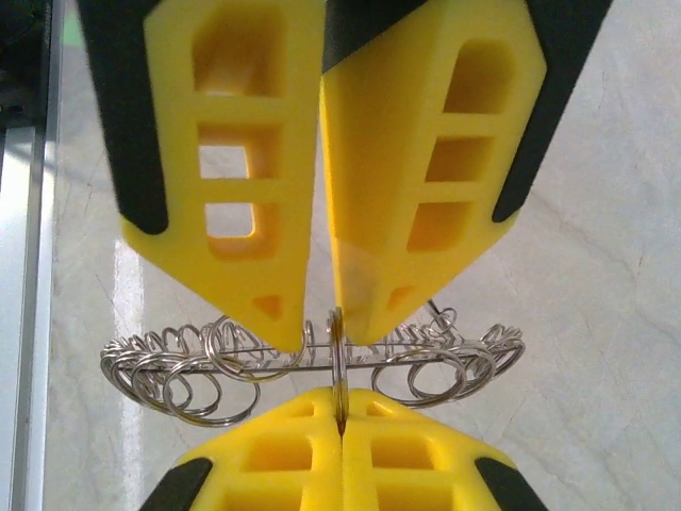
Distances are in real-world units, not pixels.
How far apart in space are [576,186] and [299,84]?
0.37m

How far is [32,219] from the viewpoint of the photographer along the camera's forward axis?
12.10 inches

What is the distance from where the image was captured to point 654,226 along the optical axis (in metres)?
0.35

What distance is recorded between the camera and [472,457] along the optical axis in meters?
0.06

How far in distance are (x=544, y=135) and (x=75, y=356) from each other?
0.31m

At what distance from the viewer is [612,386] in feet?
0.98

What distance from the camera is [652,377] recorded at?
1.001 feet

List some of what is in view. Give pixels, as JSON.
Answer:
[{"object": "keyring", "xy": [266, 360]}, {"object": "small split ring", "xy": [337, 357]}]

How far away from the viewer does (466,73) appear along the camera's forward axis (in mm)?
64

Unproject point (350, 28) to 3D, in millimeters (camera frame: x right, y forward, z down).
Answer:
(3, 78, -43)

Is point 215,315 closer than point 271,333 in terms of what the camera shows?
No

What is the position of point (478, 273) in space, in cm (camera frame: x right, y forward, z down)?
(11.0, 32.2, 1.2)

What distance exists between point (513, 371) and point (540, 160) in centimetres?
26.6

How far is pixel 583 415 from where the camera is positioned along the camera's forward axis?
0.958ft

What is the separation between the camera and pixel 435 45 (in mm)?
54

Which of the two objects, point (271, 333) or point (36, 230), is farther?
point (36, 230)

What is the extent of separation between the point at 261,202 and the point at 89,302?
0.937ft

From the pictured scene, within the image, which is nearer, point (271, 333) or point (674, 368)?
point (271, 333)
